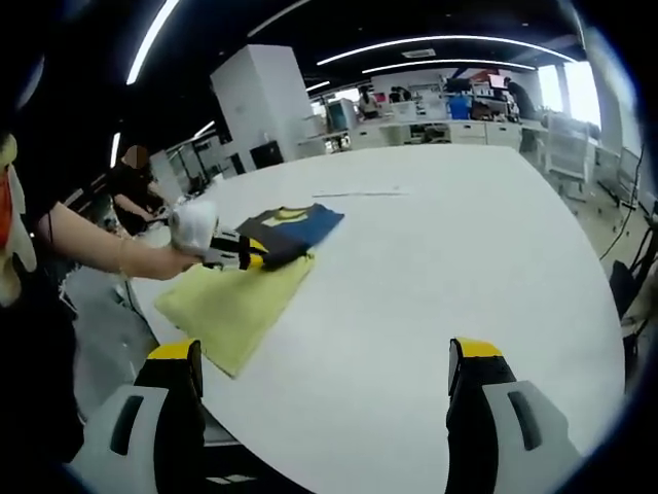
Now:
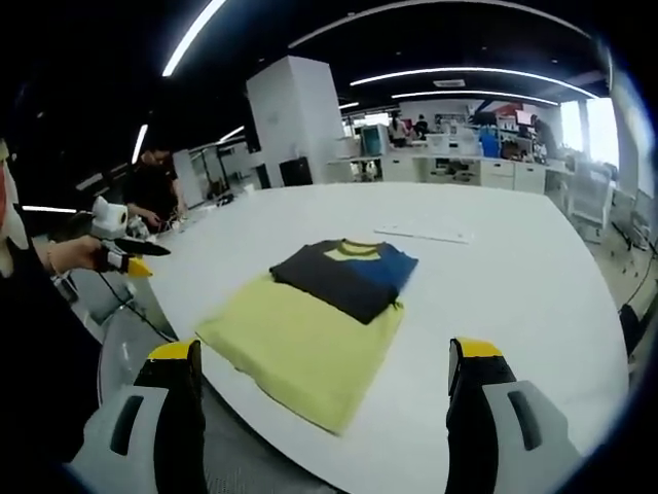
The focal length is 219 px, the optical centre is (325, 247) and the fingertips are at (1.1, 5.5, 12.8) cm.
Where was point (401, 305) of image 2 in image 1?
[312, 256]
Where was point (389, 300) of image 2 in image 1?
[301, 252]
